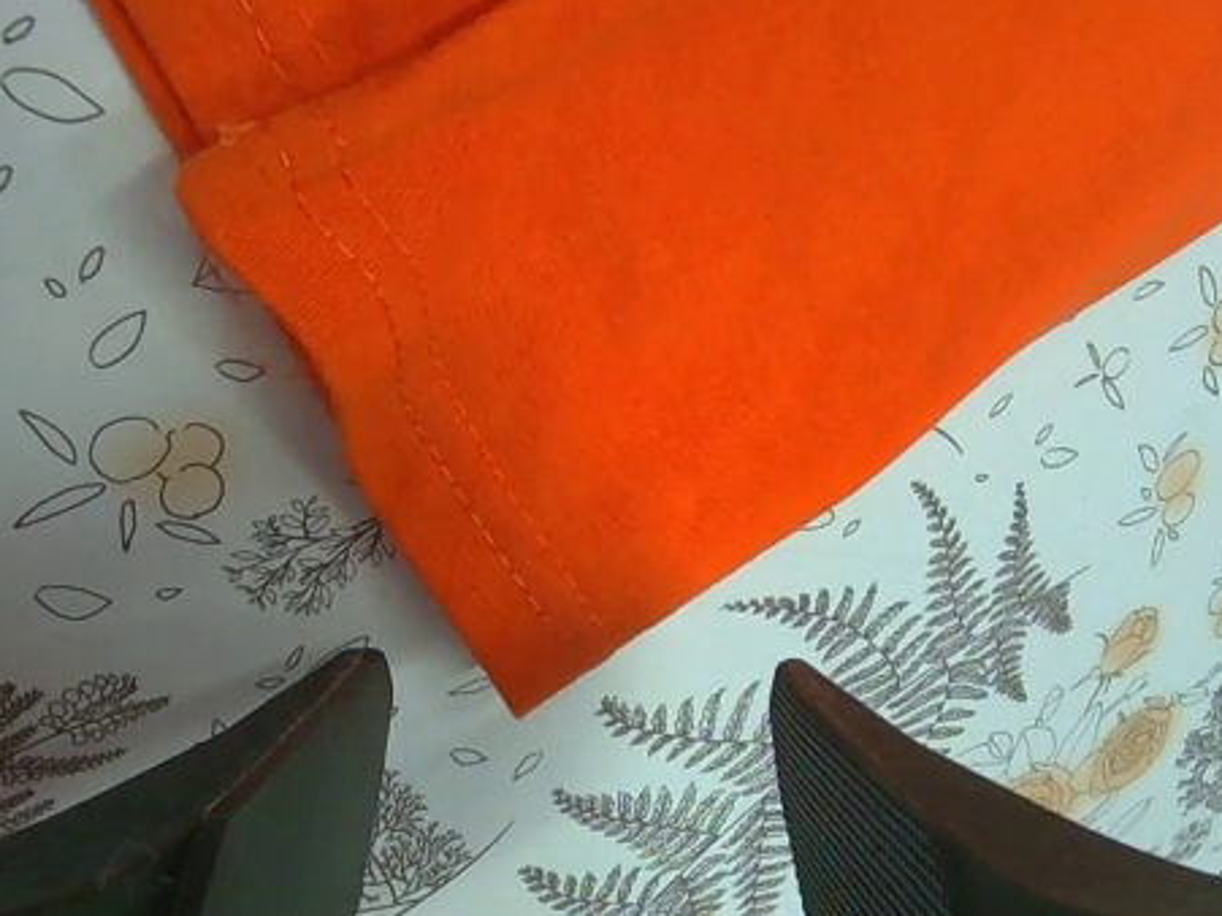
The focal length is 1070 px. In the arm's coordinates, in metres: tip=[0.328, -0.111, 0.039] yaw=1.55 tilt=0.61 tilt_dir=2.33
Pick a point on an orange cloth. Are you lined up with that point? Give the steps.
Orange cloth: at (640, 201)
Going straight down, the gripper lands at: (520, 619)
Offset right in the picture ≈ 0.021 m
Offset up in the picture ≈ 0.059 m
Picture right, in the arm's axes = (cos(yaw), sin(yaw)) = (cos(1.55), sin(1.55)) = (0.021, 1.000)
Picture up, in the arm's axes = (-sin(yaw), cos(yaw)) = (-1.000, 0.021)
Move = offset right × picture right + offset up × picture up = 0.021 × (0.021, 1.000) + 0.059 × (-1.000, 0.021) = (-0.059, 0.022) m
Goal = tip + move = (0.328, -0.111) + (-0.059, 0.022) = (0.269, -0.089) m
Distance to move = √((-0.059)² + 0.022²) = 0.063 m
Lined up (within 0.02 m)? 0.063 ≥ 0.02, so no
